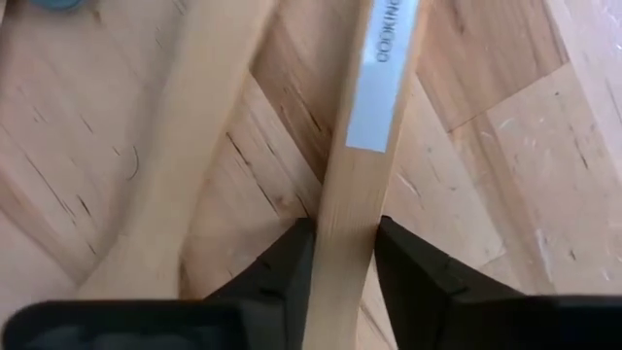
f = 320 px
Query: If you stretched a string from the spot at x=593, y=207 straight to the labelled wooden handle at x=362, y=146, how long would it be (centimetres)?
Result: 7.3 centimetres
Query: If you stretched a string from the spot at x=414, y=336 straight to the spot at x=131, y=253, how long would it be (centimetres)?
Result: 8.0 centimetres
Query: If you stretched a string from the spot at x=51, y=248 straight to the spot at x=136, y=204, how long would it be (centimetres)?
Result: 2.9 centimetres
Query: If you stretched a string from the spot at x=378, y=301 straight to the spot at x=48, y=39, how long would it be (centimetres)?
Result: 11.8 centimetres
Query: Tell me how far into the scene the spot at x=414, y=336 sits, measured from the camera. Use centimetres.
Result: 7.3 centimetres
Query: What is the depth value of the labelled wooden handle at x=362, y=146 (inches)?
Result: 3.4 inches
